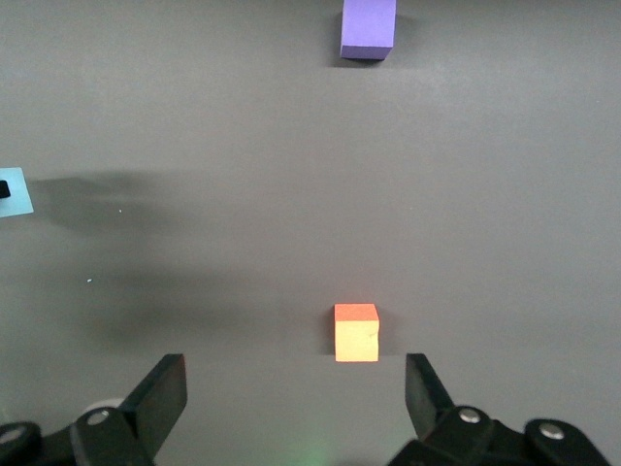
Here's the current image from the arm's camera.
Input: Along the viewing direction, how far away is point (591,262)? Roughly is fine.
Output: About 56 cm.
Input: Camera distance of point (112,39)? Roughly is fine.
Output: About 51 cm.
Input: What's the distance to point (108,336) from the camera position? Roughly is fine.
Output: About 60 cm.
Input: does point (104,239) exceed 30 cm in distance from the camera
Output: Yes.
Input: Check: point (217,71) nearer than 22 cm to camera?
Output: No.
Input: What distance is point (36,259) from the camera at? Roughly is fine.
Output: About 58 cm.
